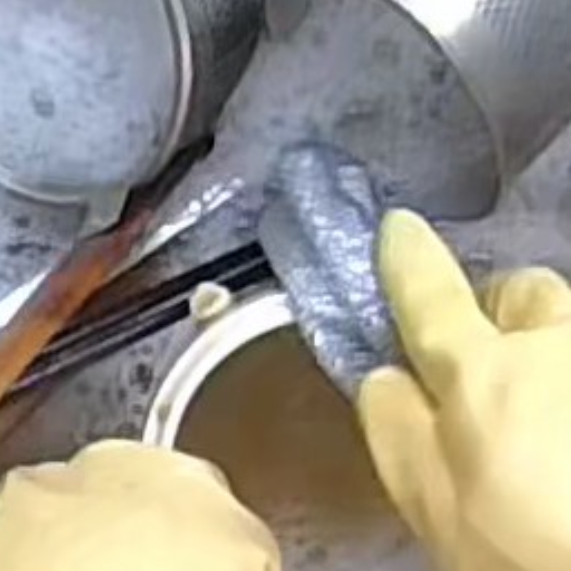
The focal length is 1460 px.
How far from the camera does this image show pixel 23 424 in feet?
1.847

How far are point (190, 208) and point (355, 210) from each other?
0.316ft

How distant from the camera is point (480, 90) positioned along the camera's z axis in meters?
0.509

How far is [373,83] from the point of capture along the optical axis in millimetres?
584

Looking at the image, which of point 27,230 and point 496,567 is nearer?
point 496,567

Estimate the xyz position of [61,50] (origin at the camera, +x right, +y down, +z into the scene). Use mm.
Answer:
(-89, -93, 583)

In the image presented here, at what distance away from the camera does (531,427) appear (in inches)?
15.67

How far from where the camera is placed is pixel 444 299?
44.7cm

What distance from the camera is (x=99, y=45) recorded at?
58.5cm

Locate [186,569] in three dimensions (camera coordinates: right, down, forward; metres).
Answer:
(-0.028, 0.081, 0.413)

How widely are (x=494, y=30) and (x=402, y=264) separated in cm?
10.1

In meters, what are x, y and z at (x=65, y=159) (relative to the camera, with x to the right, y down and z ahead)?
(-0.086, -0.049, 0.578)

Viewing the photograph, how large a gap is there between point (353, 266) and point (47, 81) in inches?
6.76

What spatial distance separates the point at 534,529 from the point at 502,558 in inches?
0.53

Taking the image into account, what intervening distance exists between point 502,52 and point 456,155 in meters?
0.080

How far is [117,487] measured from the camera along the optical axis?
0.436 m

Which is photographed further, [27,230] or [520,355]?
[27,230]

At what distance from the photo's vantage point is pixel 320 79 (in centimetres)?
58.0

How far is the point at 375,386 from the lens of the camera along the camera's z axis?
448mm

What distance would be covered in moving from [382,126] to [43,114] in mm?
134
